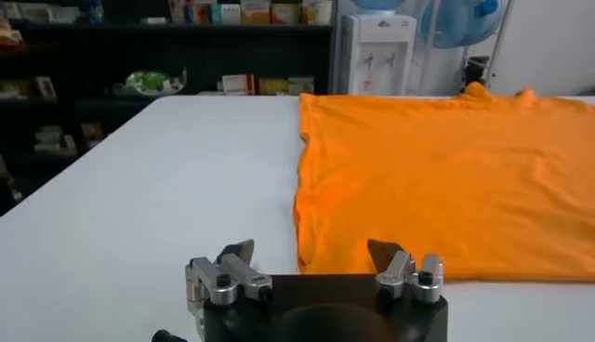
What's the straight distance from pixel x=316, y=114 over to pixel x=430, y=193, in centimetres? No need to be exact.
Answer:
25
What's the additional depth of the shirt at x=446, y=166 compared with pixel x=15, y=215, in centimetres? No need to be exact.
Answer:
8
